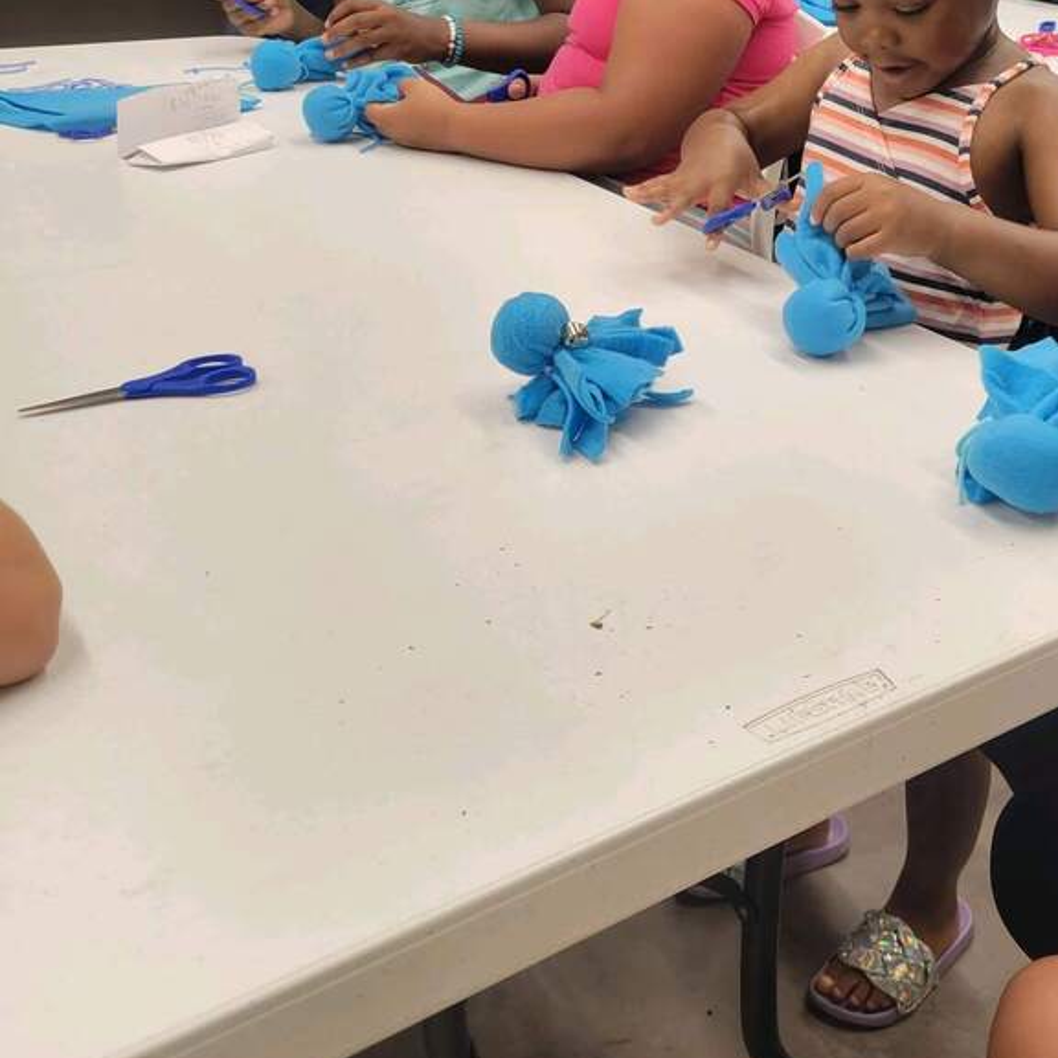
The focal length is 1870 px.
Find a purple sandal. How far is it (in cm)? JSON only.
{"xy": [889, 967], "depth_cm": 188.5}
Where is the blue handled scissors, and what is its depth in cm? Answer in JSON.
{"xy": [166, 384], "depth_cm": 140.7}
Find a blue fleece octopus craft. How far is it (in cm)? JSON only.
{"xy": [1057, 423], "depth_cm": 127.2}
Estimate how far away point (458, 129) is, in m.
1.96
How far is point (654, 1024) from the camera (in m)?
1.88
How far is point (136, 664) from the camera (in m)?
1.14
